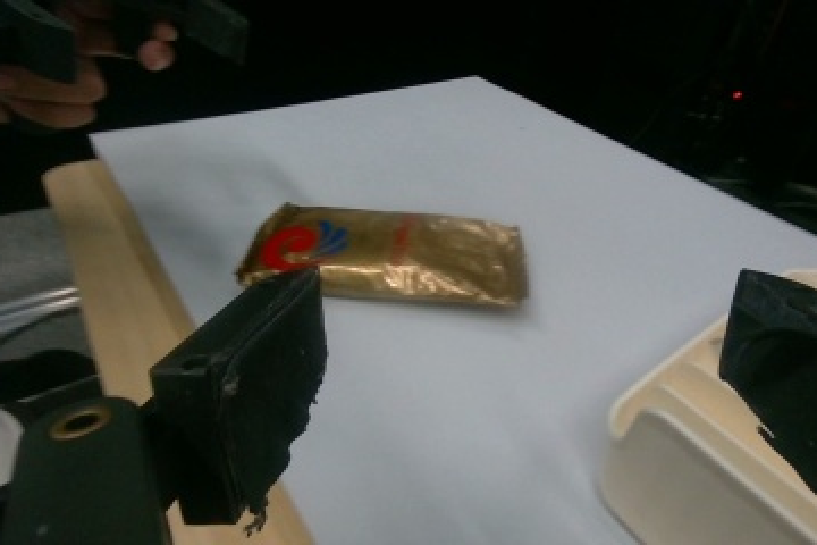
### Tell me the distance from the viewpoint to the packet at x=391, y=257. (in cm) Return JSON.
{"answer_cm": 34.1}

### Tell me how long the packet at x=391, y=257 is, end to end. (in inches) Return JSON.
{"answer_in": 7.8}

